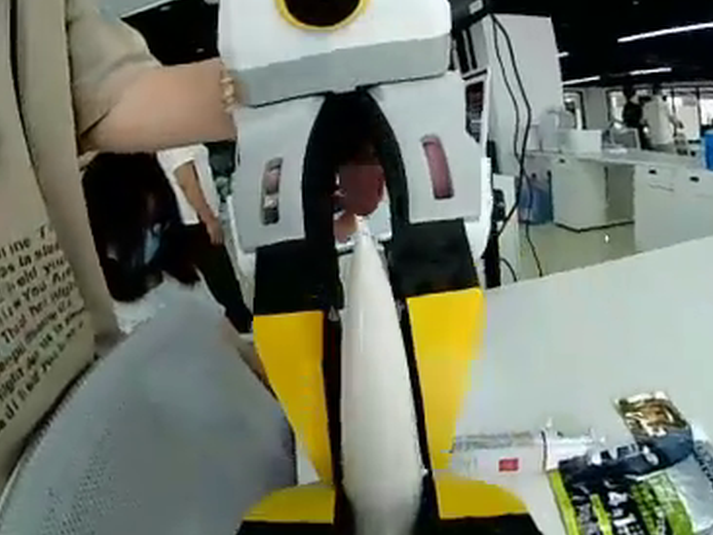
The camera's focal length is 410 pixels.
The spot at pixel (63, 401) appears at a camera distance of 21 cm.
The difference in camera distance, the spot at pixel (480, 2) minus the spot at pixel (425, 26), is 30 cm.
In the depth comparison of the spot at pixel (318, 411) and the spot at pixel (199, 401), the closer one is the spot at pixel (318, 411).
Measured from the camera, the spot at pixel (334, 30) is 11 cm away.
The spot at pixel (252, 477) is at a depth of 31 cm.
The direct distance between the spot at pixel (480, 2) and the spot at pixel (252, 477) works out to 57 cm.
Measured point to point, the spot at pixel (199, 401) and the spot at pixel (63, 401) are 13 cm apart.
